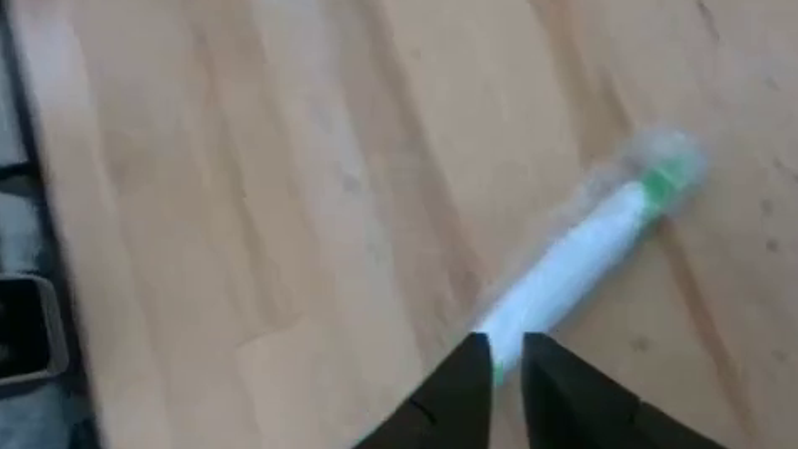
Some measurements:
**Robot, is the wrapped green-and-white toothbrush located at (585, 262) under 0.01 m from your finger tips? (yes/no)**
no

